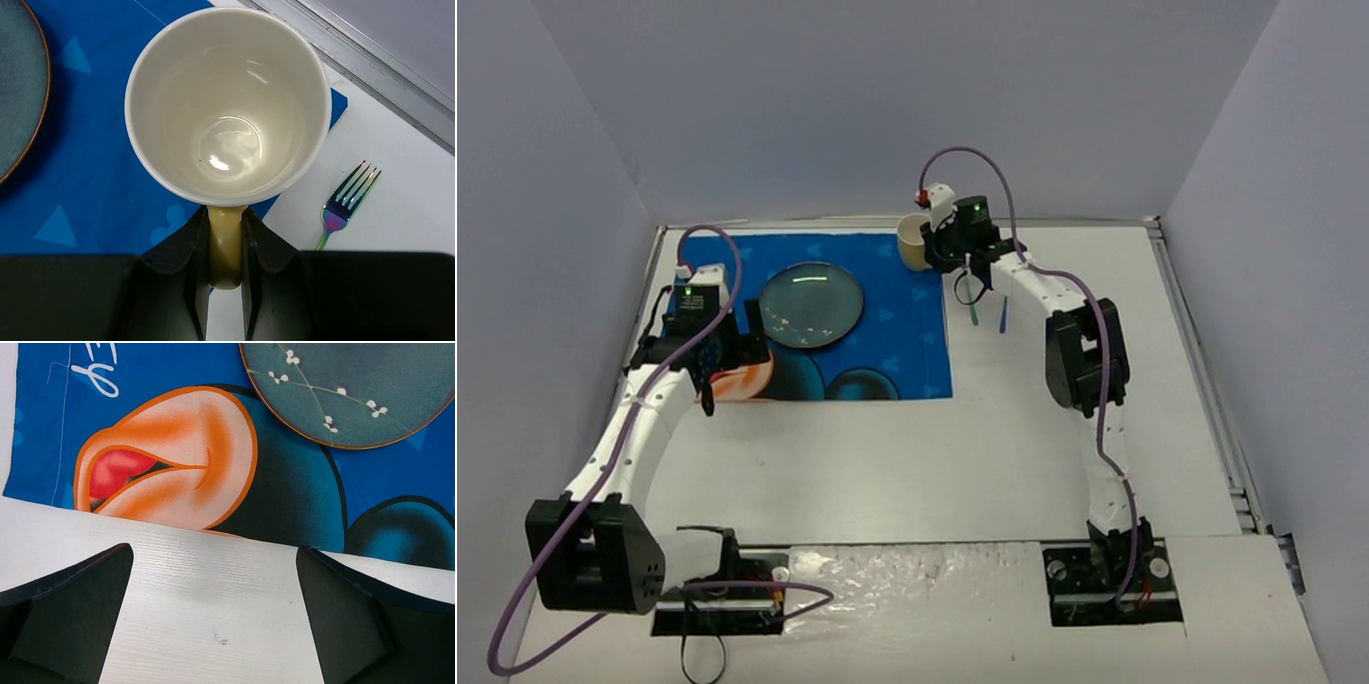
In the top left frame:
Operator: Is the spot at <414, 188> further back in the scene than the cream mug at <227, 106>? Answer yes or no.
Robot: Yes
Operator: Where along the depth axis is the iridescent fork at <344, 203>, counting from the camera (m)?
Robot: 0.229 m
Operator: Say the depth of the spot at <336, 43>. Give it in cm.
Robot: 25.1 cm
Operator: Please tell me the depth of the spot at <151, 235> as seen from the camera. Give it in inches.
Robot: 8.6 in
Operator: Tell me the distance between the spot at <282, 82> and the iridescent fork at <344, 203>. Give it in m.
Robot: 0.143 m
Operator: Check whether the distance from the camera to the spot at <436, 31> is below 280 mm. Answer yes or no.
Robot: Yes
